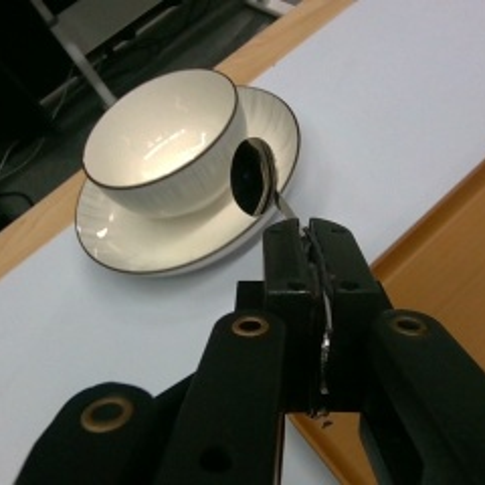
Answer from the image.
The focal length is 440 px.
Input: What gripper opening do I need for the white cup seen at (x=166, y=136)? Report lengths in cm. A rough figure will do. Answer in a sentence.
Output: The physical width of the white cup seen at (x=166, y=136) comes out to 11 cm.
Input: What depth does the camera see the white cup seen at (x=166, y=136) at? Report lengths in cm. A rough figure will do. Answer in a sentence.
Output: The white cup seen at (x=166, y=136) sits 34 cm from the camera.
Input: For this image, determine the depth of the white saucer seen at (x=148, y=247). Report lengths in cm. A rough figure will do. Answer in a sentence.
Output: The range from the camera to the white saucer seen at (x=148, y=247) is 32 cm.
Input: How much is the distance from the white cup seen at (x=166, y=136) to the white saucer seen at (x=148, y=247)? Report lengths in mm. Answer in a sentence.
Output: The distance of the white cup seen at (x=166, y=136) from the white saucer seen at (x=148, y=247) is about 89 mm.
